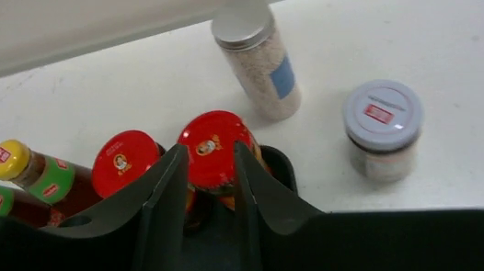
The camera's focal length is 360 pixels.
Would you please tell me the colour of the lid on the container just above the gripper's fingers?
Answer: The lid is red.
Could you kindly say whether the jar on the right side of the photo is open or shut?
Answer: Shut
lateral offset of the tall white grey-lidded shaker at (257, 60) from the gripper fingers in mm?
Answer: Right 40 millimetres.
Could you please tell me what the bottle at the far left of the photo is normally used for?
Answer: Holding and pouring a liquid
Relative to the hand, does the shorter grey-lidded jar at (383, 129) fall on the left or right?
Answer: Right.
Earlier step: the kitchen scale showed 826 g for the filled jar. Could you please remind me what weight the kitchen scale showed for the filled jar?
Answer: The kitchen scale showed 826 g.
